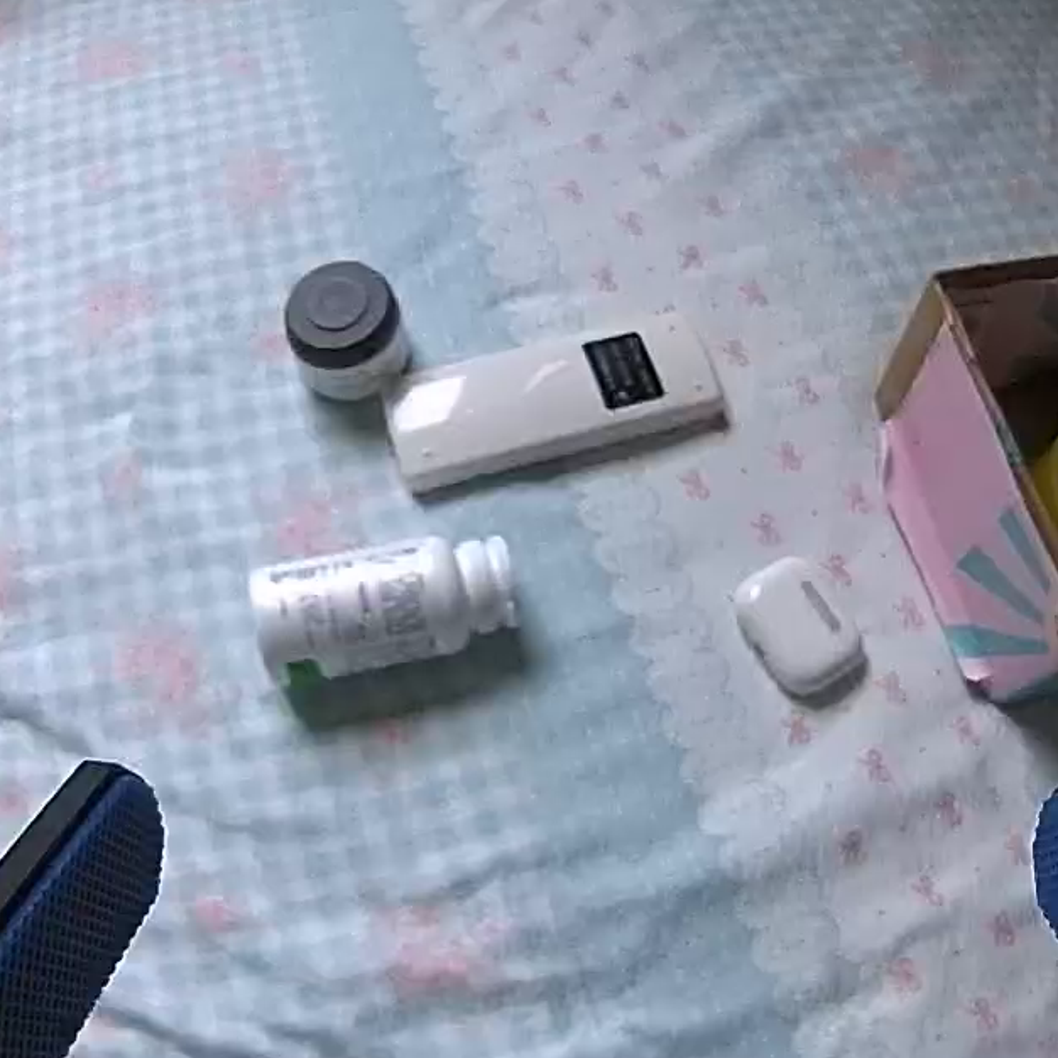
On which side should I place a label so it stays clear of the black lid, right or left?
right
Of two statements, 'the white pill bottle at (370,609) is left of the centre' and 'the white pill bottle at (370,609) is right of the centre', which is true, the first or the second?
the first
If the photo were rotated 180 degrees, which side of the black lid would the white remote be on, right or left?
left
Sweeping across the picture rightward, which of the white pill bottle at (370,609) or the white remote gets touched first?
the white pill bottle
